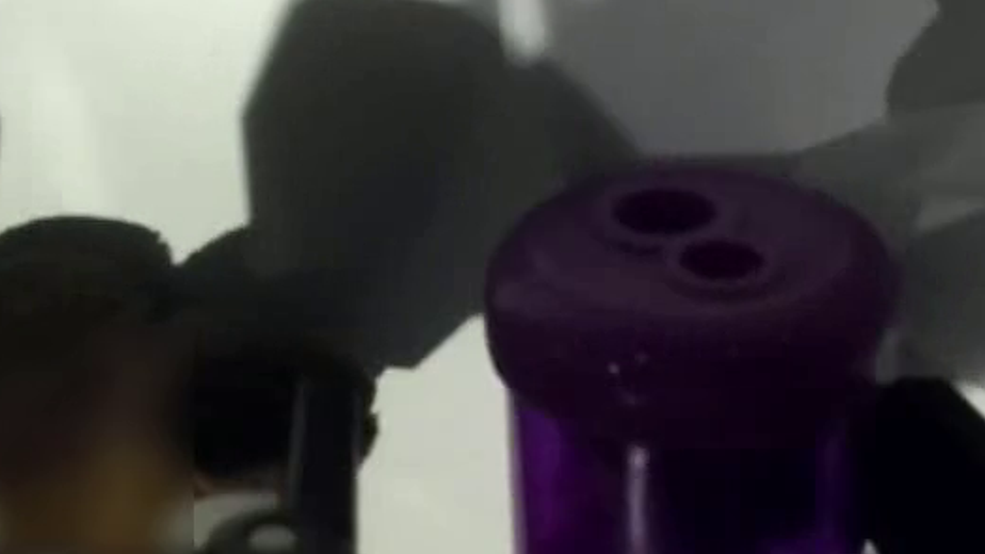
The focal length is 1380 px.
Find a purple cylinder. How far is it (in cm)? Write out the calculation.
Position in the image: (694, 283)
Opposite edges: (514, 454), (843, 459)
Size in the image = √((843 - 514)² + (459 - 454)²) = 329 px
Real size ≈ 3.4 cm
Distance from the camera = focal length · real size / size in the image = 1380 · 3.4 / 329 = 14.3 cm
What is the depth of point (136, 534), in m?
0.165
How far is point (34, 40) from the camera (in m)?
0.178
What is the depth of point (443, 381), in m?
0.197
